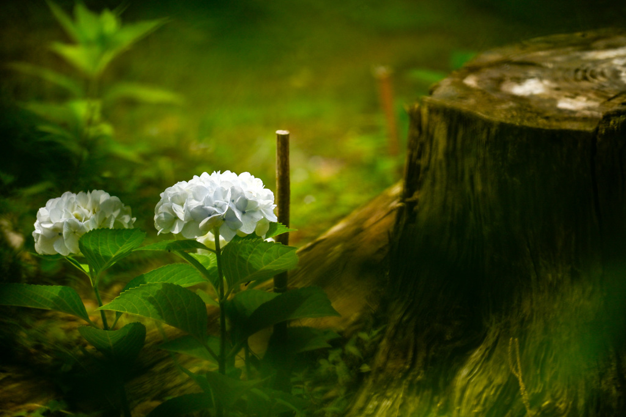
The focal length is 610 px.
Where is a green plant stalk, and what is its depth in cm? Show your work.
Position in the image: (98, 298)
Edges: (89, 267), (106, 329)
Size in the image = sqrt((106 - 89)^2 + (329 - 267)^2) = 64 px
Actual size: about 8.9 cm
Distance from the camera = focal length * actual size / size in the image = 610 * 8.9 / 64 = 84.8 cm
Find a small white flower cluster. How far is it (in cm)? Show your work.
Position in the image: (216, 206)
Edges: (154, 211), (274, 203)
Size in the image = sqrt((274 - 154)^2 + (211 - 203)^2) = 120 px
Actual size: about 14.9 cm
Distance from the camera = focal length * actual size / size in the image = 610 * 14.9 / 120 = 75.7 cm
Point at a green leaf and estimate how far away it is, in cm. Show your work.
Position in the image: (164, 306)
Edges: (98, 309), (205, 316)
Size in the image = sqrt((205 - 98)^2 + (316 - 309)^2) = 107 px
Actual size: about 14.0 cm
Distance from the camera = focal length * actual size / size in the image = 610 * 14.0 / 107 = 79.8 cm
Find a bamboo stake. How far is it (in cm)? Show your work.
Position in the image: (282, 239)
Edges: (282, 130), (282, 389)
Size in the image = 389 - 130 = 259 px
Actual size: about 40.1 cm
Distance from the camera = focal length * actual size / size in the image = 610 * 40.1 / 259 = 94.4 cm
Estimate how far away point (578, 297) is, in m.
0.91
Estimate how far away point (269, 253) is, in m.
0.77
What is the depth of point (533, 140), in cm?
89.8
